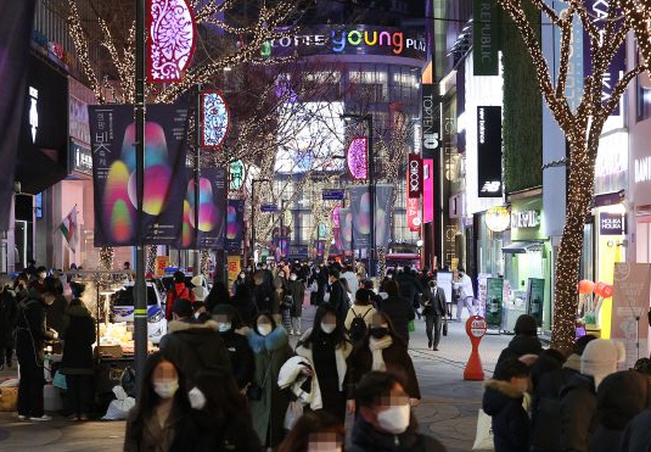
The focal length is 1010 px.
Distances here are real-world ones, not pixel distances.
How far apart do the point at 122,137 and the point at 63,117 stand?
19.9 meters

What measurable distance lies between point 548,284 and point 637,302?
13.8 meters

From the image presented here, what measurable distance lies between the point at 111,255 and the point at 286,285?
7365mm

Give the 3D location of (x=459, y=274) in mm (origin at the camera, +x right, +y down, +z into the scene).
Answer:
(4359, 1586, 32878)

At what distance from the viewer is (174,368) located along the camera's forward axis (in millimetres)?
5782

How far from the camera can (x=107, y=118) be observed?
1185 centimetres

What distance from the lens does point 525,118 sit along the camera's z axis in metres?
33.1

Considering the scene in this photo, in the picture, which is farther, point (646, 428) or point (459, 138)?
point (459, 138)

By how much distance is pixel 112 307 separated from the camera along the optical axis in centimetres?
2094

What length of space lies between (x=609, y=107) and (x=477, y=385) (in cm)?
503

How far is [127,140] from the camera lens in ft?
38.6

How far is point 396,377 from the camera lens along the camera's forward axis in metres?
4.60

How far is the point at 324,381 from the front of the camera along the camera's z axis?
32.7 feet

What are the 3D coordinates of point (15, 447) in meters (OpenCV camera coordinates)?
(-3.53, 2.52, 11.44)

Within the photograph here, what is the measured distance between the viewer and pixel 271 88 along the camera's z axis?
3922 centimetres

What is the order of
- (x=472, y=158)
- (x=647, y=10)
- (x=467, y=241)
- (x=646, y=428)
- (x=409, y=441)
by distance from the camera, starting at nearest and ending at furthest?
(x=409, y=441) → (x=646, y=428) → (x=647, y=10) → (x=472, y=158) → (x=467, y=241)

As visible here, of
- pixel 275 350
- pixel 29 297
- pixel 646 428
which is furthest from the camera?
pixel 29 297

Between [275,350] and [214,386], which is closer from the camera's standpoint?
[214,386]

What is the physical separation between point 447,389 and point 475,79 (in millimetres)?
27730

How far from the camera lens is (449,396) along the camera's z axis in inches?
612

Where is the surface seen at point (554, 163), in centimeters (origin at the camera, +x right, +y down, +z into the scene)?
(611, -166, 2699)

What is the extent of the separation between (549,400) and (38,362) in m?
8.53

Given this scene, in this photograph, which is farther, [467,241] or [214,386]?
[467,241]
